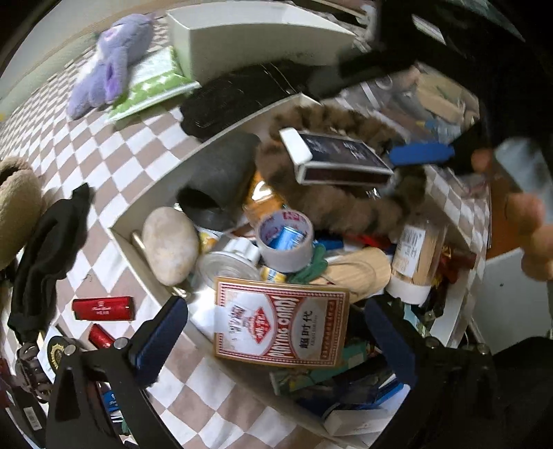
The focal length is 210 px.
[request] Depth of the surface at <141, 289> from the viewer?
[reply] about 6.4in
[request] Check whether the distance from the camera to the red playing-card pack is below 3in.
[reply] no
